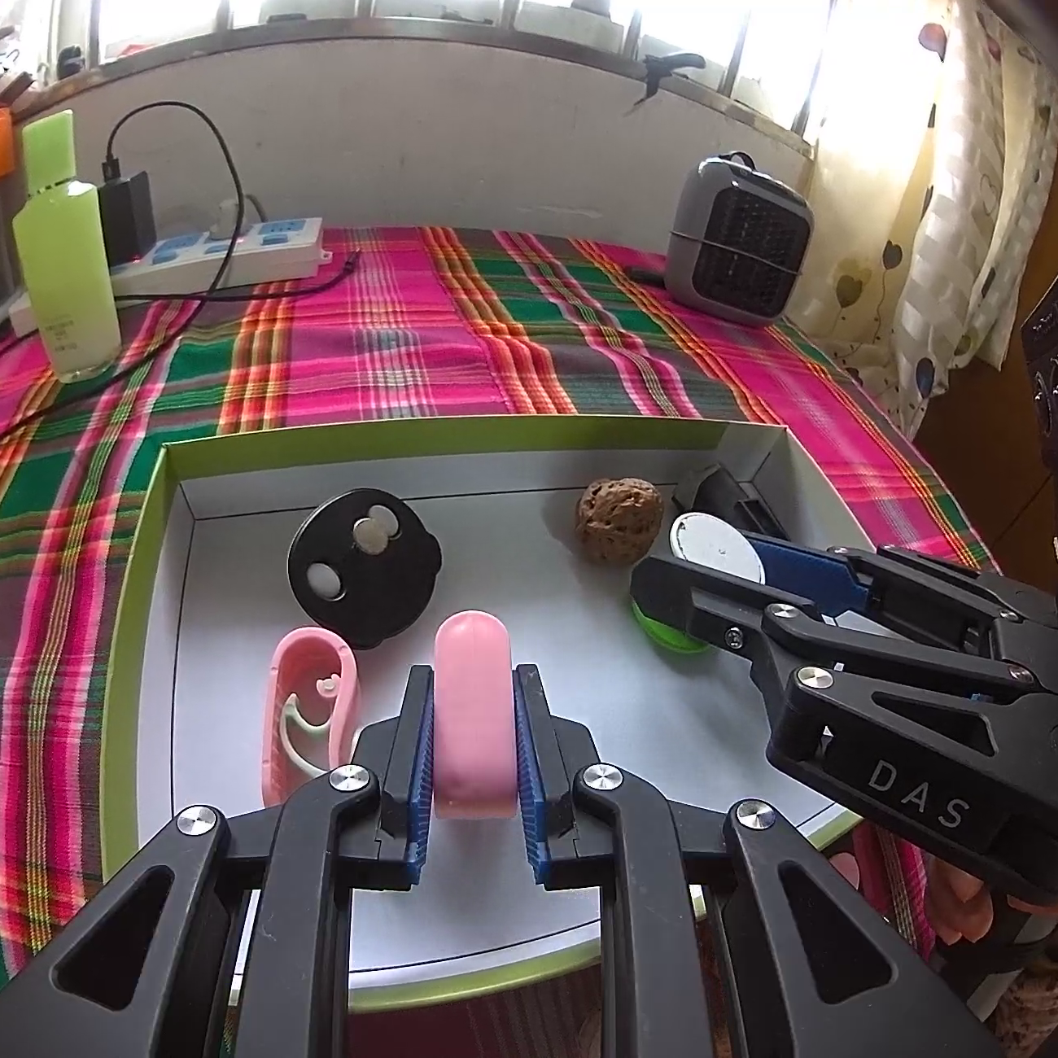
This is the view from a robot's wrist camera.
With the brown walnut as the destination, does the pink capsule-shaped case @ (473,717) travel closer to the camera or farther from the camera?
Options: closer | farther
farther
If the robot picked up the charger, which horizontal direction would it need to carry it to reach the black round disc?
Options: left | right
right
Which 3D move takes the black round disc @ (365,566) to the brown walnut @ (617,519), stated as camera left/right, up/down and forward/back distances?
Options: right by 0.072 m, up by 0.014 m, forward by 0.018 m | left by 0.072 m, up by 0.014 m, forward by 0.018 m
right by 0.072 m, up by 0.014 m, forward by 0.018 m
